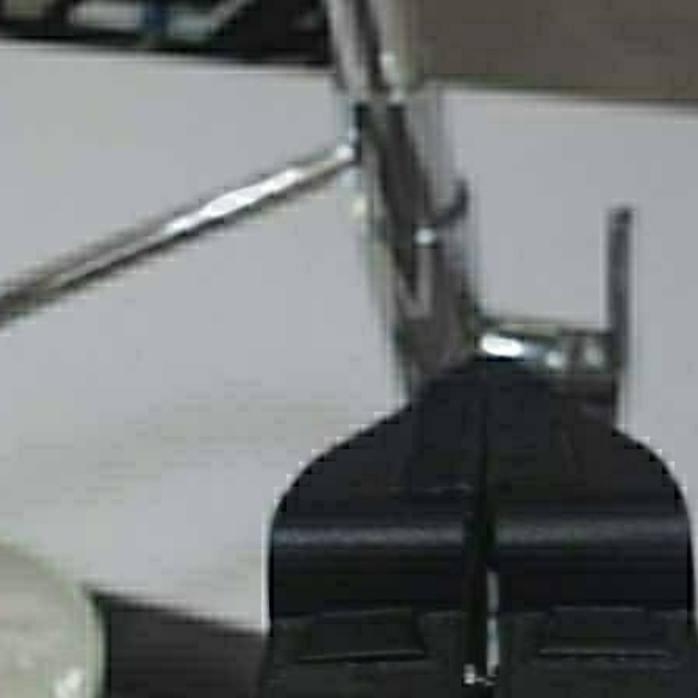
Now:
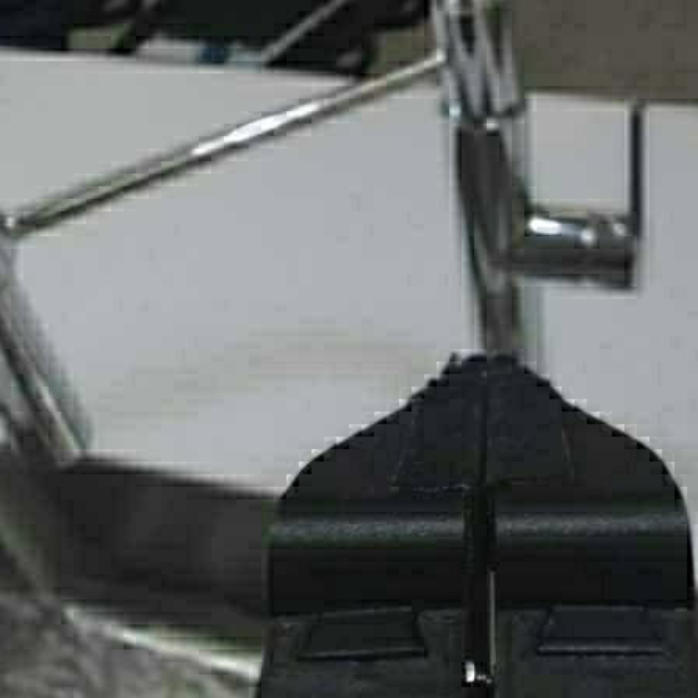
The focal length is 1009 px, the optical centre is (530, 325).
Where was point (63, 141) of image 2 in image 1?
out of view
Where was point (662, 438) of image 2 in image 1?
hidden
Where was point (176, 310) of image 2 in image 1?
[76, 369]
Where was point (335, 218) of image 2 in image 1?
[268, 249]
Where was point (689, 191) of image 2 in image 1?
[680, 216]
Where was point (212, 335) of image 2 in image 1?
[117, 402]
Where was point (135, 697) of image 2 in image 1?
out of view
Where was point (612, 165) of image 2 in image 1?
[591, 182]
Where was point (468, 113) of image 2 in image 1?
[394, 205]
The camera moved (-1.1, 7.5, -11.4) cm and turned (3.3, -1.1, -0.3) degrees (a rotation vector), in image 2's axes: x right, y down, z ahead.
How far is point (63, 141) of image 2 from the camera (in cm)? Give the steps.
Same point in image 1: out of view, so can't triangulate
Estimated depth ≈ 95.8 cm
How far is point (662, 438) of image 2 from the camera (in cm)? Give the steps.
Same point in image 1: hidden, so can't triangulate
Estimated depth ≈ 63.6 cm
